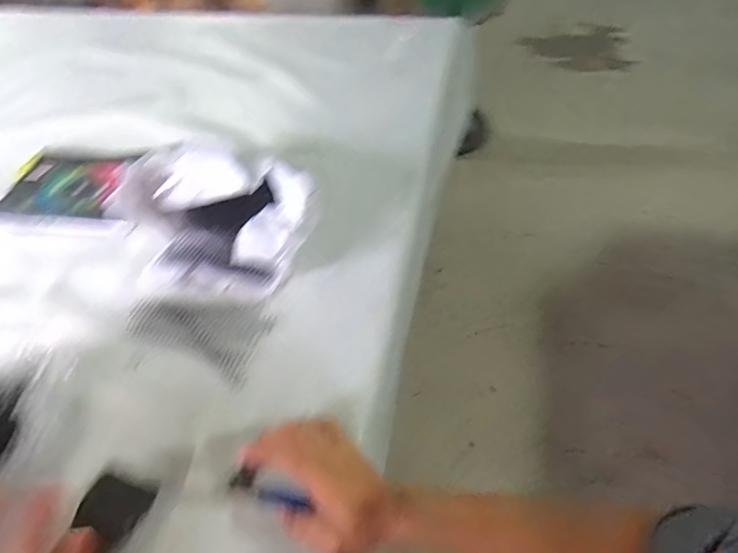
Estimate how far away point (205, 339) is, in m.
0.526
